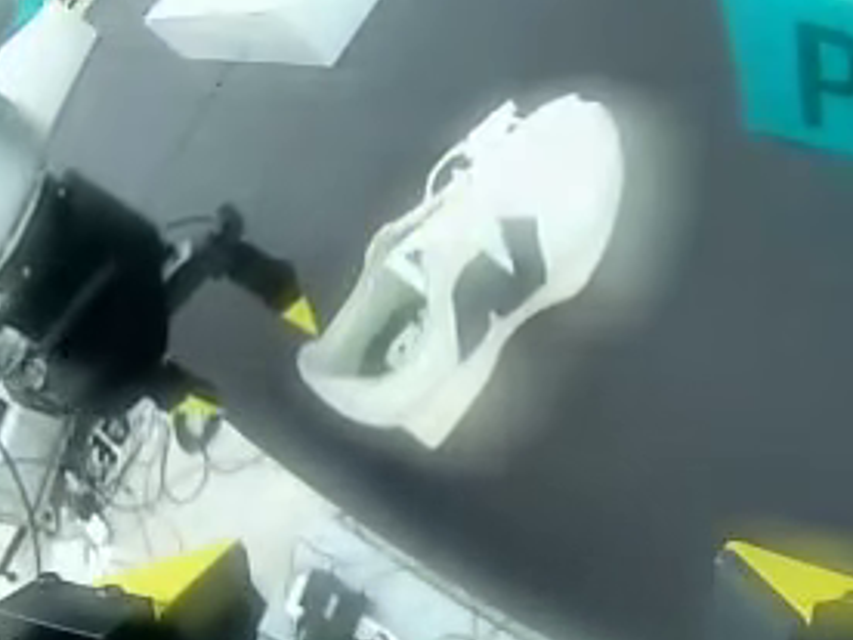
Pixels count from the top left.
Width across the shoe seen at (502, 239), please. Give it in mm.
About 115 mm across.

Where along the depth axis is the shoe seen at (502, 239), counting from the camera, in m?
0.43 m.

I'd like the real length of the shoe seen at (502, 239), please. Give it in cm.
I make the shoe seen at (502, 239) about 28 cm.

